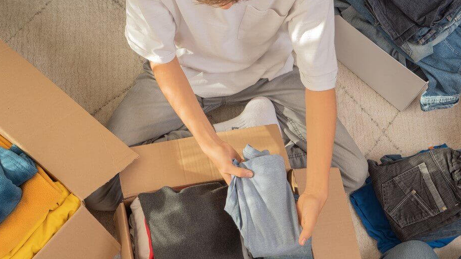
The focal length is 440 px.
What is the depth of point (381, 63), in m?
1.287
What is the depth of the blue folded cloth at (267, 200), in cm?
83.8
